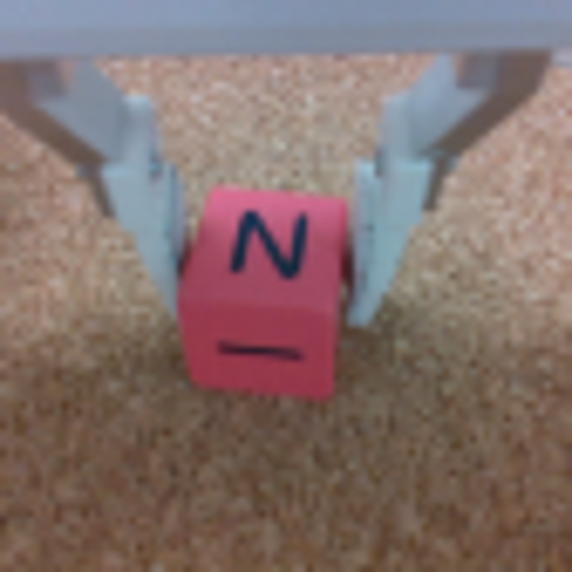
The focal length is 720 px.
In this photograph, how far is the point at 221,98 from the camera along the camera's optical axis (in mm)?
249

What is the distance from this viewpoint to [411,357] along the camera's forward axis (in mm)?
181

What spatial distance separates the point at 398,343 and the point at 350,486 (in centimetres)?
4.1

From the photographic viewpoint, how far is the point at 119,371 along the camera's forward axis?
0.580 ft

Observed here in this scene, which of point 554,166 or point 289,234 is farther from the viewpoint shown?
point 554,166

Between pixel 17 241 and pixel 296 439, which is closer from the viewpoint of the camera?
pixel 296 439

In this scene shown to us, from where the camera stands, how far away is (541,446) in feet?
0.544

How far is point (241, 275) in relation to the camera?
0.154 meters

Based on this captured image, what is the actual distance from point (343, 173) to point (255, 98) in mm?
48

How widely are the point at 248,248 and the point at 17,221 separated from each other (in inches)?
3.42

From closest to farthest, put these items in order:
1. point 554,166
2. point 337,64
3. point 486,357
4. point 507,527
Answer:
point 507,527 → point 486,357 → point 554,166 → point 337,64

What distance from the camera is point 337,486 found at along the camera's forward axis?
0.520 ft

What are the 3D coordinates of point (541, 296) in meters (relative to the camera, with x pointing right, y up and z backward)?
(0.067, -0.002, -0.195)

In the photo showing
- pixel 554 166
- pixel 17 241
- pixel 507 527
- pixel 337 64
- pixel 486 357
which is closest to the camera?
pixel 507 527

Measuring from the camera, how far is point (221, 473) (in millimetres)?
160

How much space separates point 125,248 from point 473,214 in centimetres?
10.2

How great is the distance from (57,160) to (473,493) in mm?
158

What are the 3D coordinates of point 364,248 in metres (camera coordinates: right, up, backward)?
(0.017, 0.009, -0.168)

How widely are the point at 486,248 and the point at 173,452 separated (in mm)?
105

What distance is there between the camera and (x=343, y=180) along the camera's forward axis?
22.4 cm

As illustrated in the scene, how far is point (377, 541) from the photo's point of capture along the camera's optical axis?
5.94 inches

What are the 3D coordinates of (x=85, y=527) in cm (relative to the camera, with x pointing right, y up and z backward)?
(-4.4, -5.1, -15.2)

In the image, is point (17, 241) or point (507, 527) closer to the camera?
point (507, 527)
